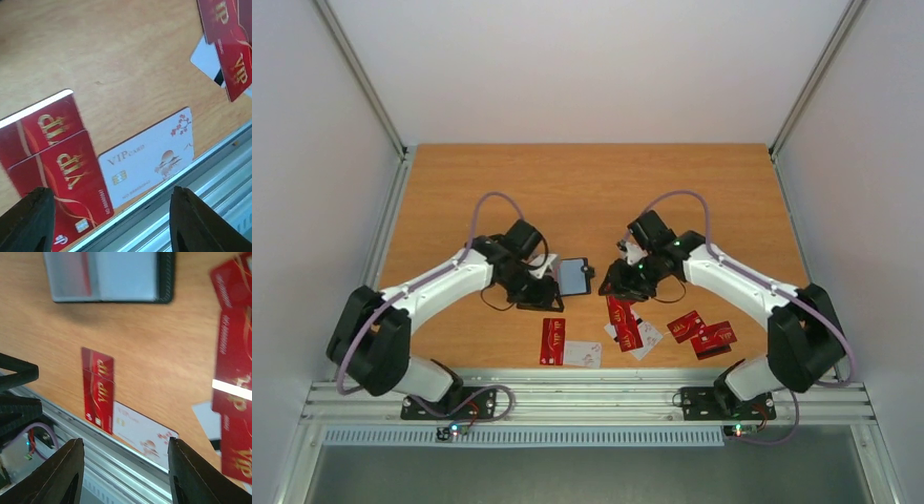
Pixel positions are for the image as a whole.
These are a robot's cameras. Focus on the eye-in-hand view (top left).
Need the left-right offset of the credit cards at pixel [53, 163] wrt the fingertips.
a) 0.037 m to the left
b) 0.037 m to the right
Answer: a
Left or right of the gripper: the white card at pixel [148, 157]?
a) left
b) right
Answer: b
How far forward is the credit cards at pixel [53, 163], measured from the fingertips along where the gripper points?
a) 0.305 m
b) 0.145 m
c) 0.643 m
d) 0.069 m
Answer: d
Depth reading at the white card at pixel [148, 157]?
a) 0.217 m
b) 0.472 m
Answer: a
